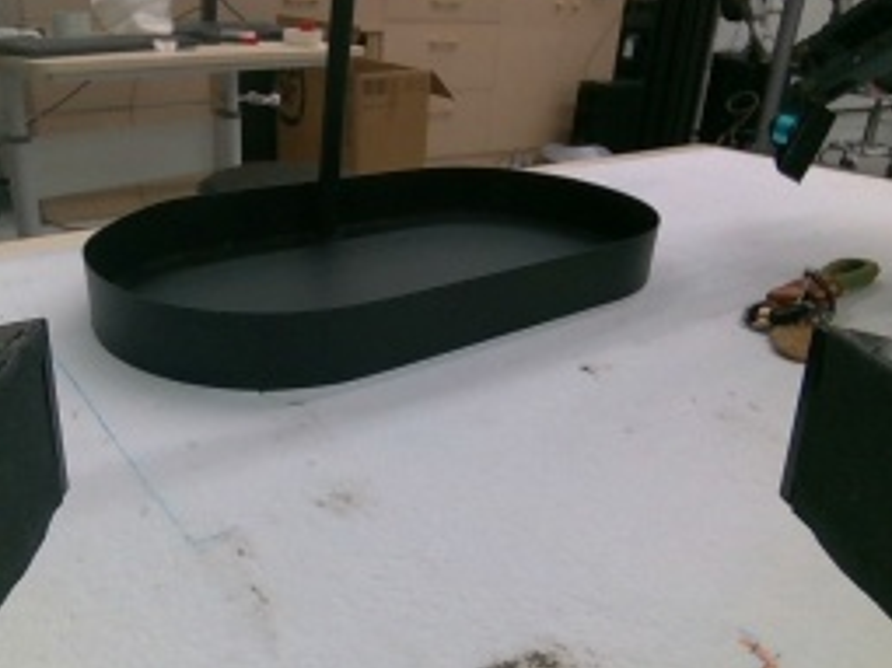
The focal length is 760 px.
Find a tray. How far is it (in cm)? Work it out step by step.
Location: (281, 285)
Opposite edges: (91, 310), (653, 243)
Apparent size = √((653 − 91)² + (310 − 243)²) = 566 px
Real size ≈ 25.8 cm
Depth = focal length × real size / apparent size = 760 × 25.8 / 566 = 34.6 cm
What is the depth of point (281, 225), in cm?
41.7
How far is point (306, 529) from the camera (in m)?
0.206
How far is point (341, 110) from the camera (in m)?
0.400
